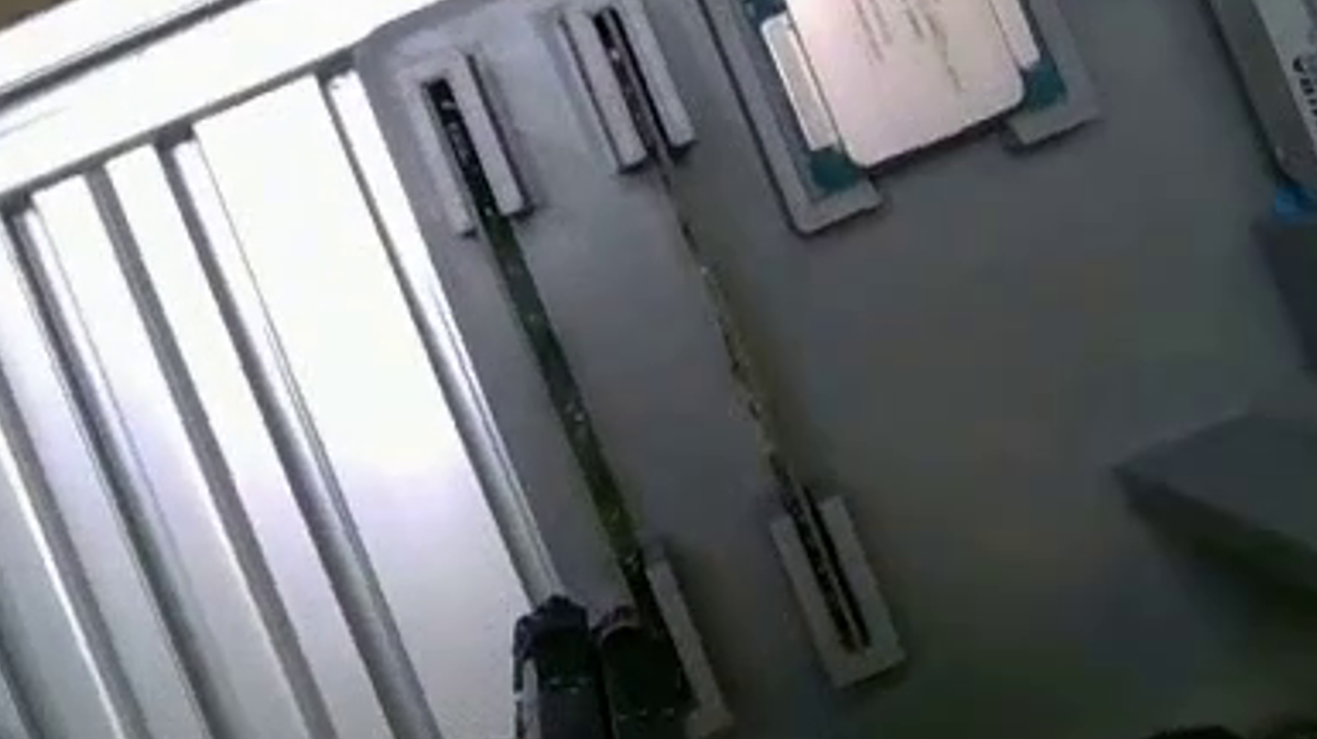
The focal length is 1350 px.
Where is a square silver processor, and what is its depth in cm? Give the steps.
Position in the image: (904, 35)
Edges: (814, 76), (996, 5)
Span in the image = sqrt((996 - 814)**2 + (76 - 5)**2) = 195 px
Real span ~ 3.8 cm
Distance = focal length * real span / span in the image = 1350 * 3.8 / 195 = 26.3 cm
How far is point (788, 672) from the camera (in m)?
0.280
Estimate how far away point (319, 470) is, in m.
0.297
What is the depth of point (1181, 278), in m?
0.275
